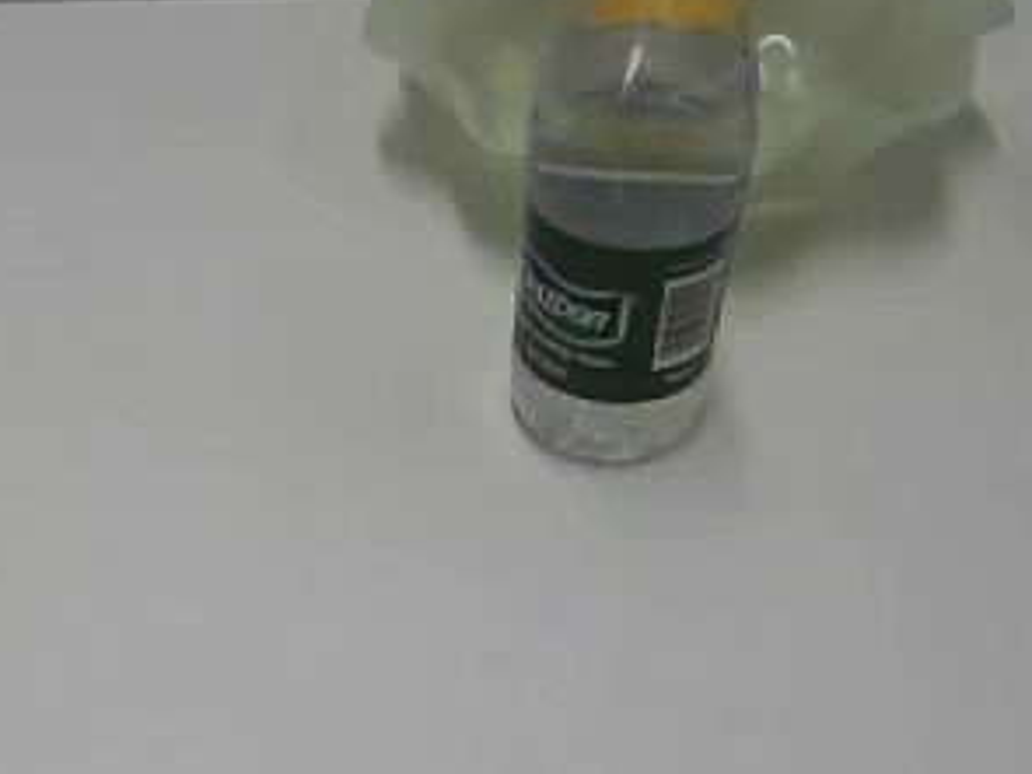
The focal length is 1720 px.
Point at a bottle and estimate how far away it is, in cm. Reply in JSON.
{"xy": [645, 113], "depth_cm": 42.6}
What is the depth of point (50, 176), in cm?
60.9
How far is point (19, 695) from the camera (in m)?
0.448
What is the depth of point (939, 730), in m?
0.436
